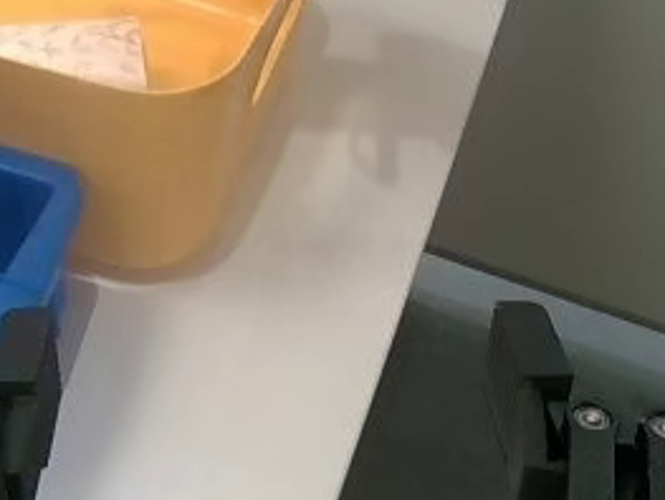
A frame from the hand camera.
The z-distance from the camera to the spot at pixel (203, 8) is 0.509 meters.
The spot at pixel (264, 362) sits 0.397 meters from the camera.
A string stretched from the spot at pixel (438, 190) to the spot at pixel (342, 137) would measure 0.053 meters.
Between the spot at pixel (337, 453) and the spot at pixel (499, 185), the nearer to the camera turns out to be the spot at pixel (337, 453).
